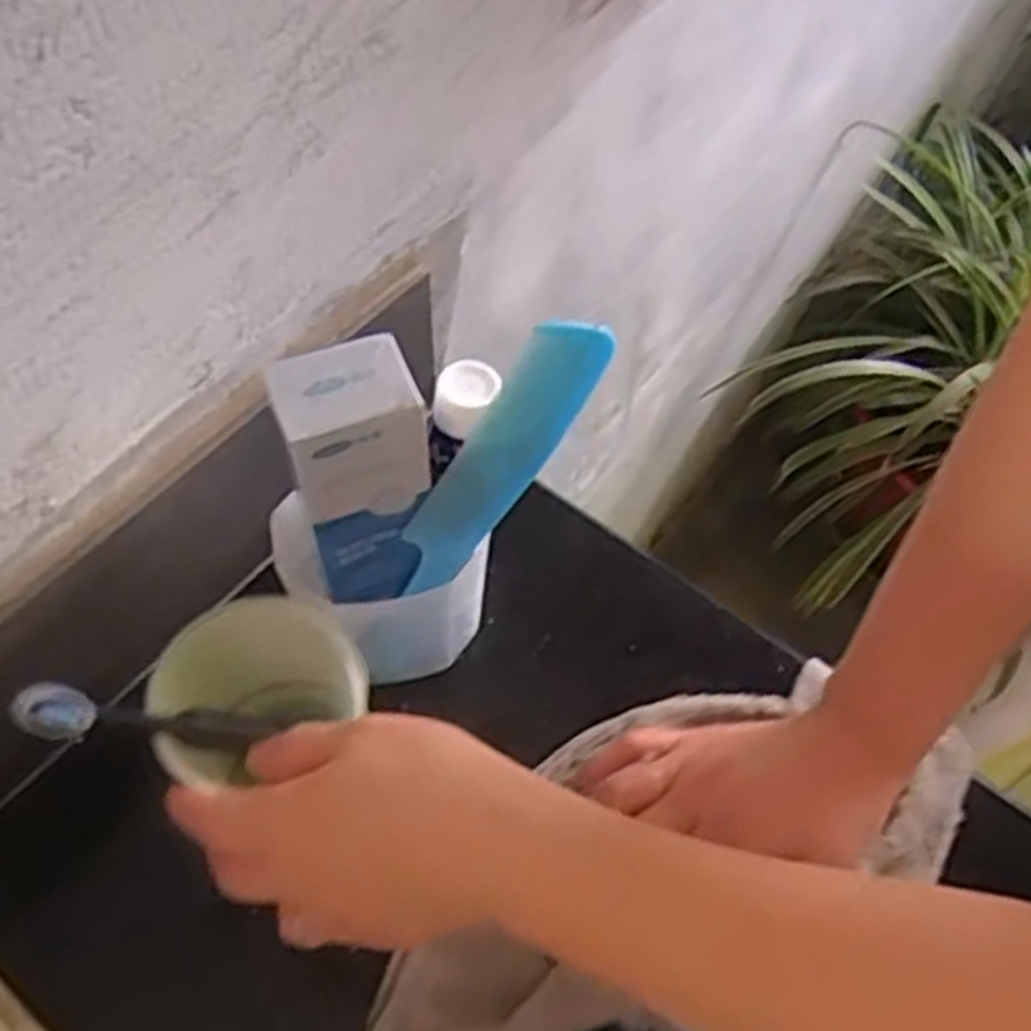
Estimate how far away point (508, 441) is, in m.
0.42
